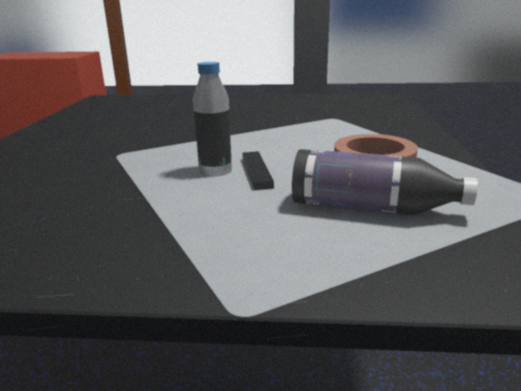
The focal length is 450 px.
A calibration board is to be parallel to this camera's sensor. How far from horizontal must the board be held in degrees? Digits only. 66
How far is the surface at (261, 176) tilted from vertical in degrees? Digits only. 90
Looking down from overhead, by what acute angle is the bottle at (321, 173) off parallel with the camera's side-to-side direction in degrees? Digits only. 17
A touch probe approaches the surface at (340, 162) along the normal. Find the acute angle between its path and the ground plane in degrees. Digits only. 59
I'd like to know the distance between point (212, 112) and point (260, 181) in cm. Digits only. 11.3
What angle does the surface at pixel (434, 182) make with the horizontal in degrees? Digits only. 58
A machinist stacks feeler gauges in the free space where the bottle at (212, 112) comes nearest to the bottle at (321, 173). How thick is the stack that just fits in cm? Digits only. 12.1
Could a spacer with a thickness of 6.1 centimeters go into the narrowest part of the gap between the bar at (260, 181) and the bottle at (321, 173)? no
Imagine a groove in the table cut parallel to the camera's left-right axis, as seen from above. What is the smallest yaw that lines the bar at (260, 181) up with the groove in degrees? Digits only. 81
